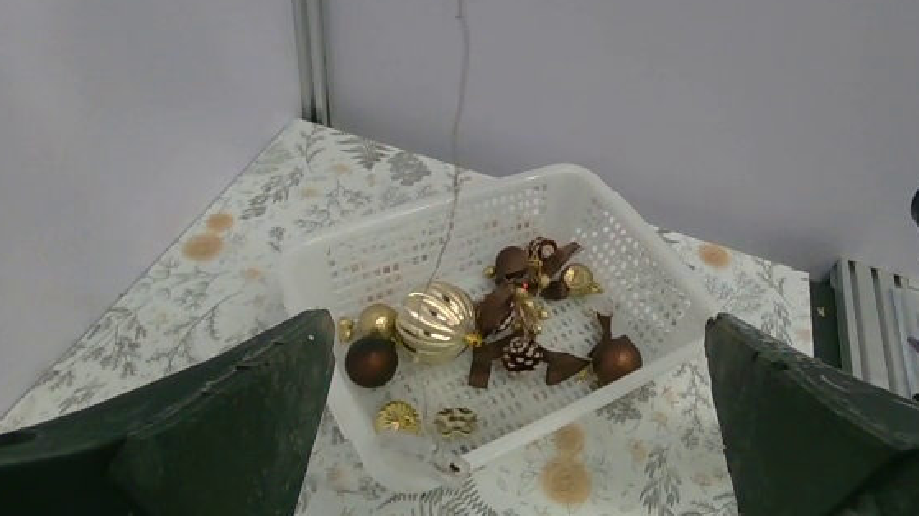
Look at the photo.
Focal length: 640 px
Prompt: Measure how far the matte brown bauble @ <374, 354> and the glittery gold bauble @ <377, 321> are from each other. Give it in meters. Just the number.
Response: 0.043

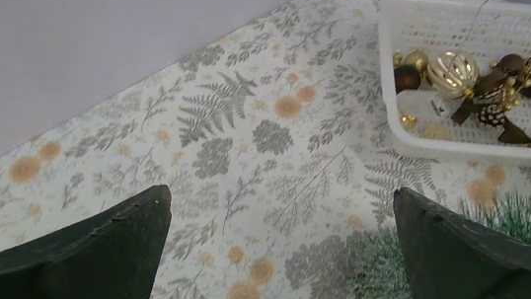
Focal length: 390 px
Prompt: Measure how far the matte brown bauble @ <407, 74> and the glittery gold bauble @ <453, 73> are from each other. Give it in meters. Just the number.
Response: 0.066

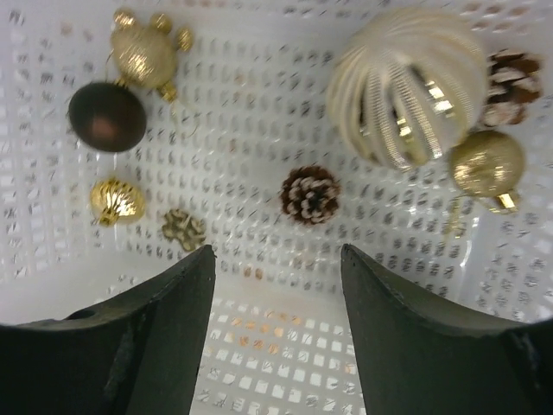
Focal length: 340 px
Prompt: Measure how far the brown pine cone @ <309, 192> and the glossy dark brown bauble @ <106, 112> are from each other. Give it in meters. Just the number.
Response: 0.137

